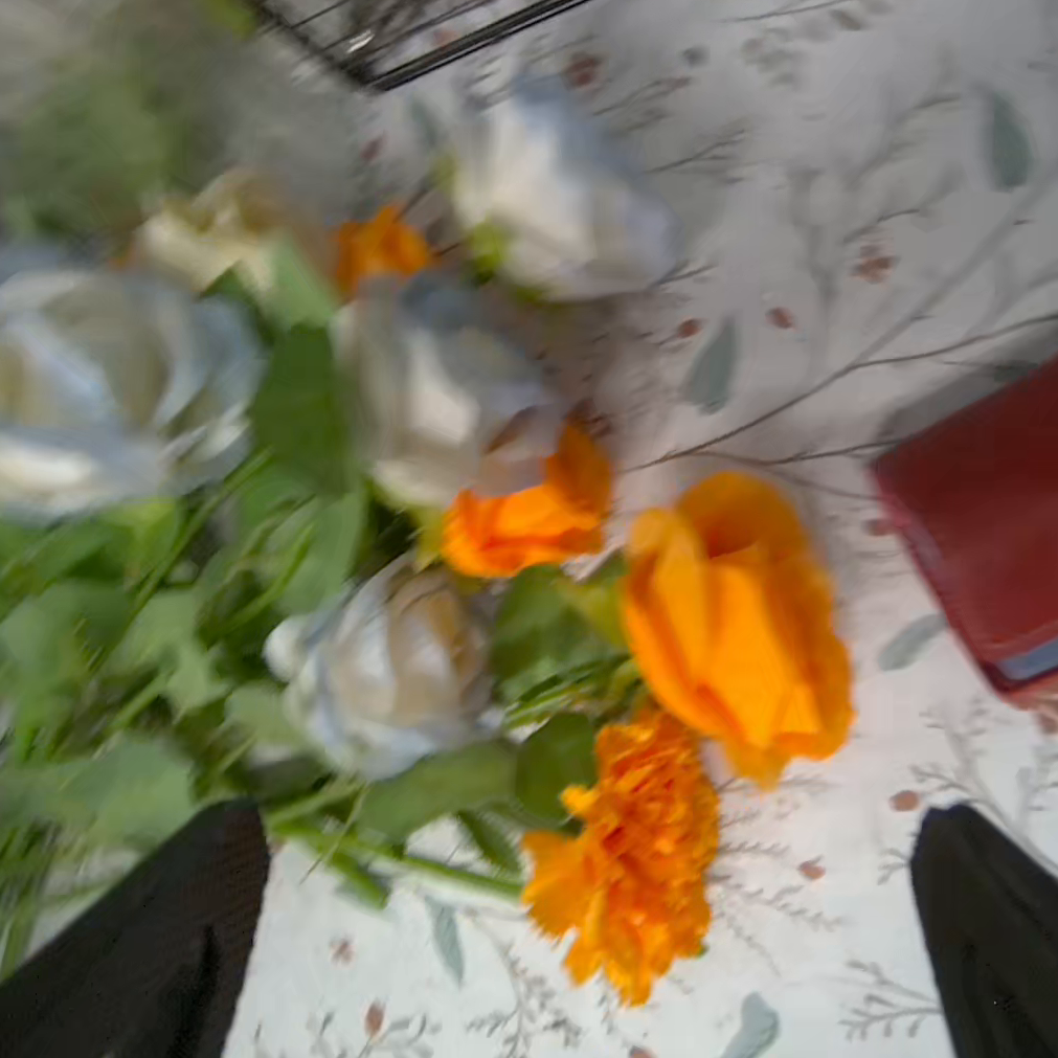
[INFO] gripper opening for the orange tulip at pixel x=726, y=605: 2.2 inches
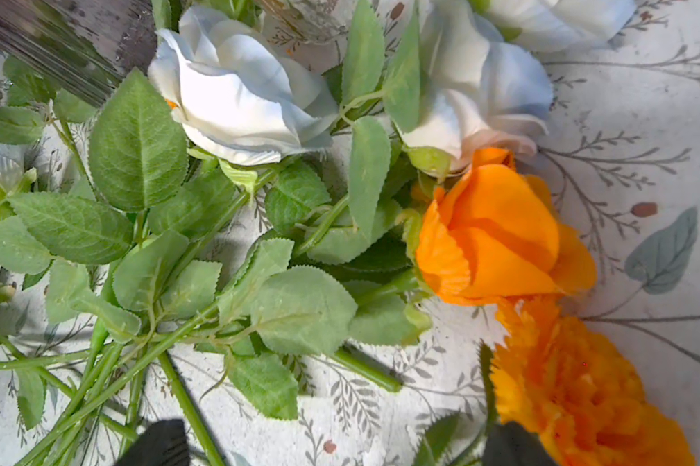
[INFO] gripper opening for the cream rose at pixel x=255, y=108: 1.9 inches
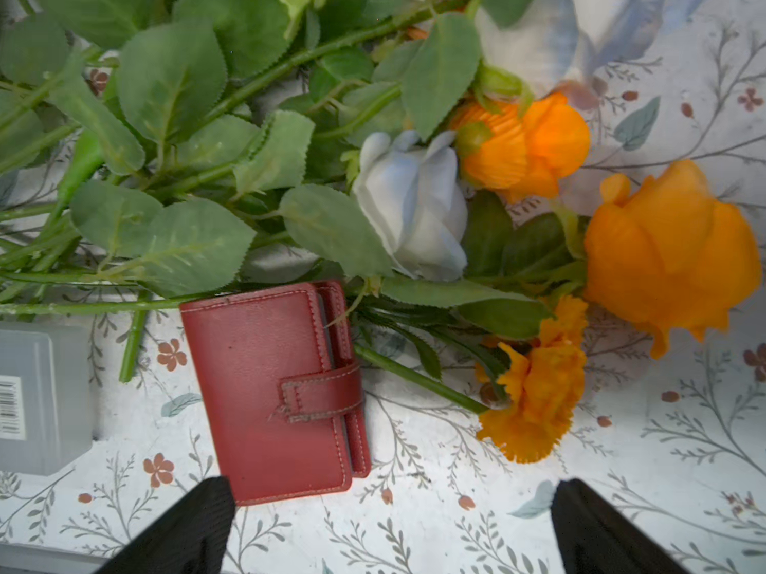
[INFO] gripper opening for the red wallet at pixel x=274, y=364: 3.1 inches
